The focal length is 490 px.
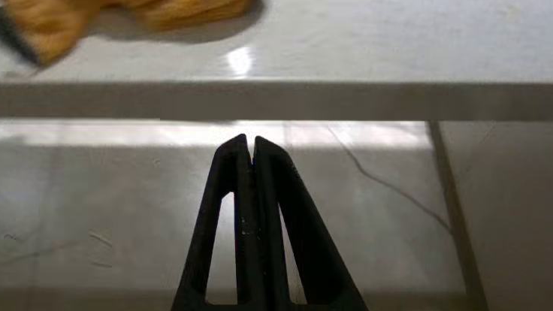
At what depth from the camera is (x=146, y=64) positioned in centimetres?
27.4

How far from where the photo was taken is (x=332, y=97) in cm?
29.6

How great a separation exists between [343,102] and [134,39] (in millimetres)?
128

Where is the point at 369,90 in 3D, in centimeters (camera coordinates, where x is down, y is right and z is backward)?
(-3.7, 5.2, -29.6)

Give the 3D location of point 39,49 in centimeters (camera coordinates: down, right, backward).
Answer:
(-5.8, -13.1, -25.8)

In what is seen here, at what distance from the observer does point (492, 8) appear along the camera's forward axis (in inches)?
13.39

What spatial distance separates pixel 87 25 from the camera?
277mm

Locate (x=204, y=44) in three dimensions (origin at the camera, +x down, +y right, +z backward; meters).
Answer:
(-0.065, -0.043, -0.291)

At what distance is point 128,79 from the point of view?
0.878 feet

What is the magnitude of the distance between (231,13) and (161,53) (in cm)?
5.4

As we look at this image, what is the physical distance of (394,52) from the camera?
0.309 m

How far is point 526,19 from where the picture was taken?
337 mm

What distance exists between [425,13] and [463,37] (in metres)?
0.028

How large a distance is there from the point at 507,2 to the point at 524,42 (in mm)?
36

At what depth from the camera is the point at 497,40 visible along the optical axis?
32.4 centimetres

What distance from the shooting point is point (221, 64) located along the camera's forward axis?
0.935 feet
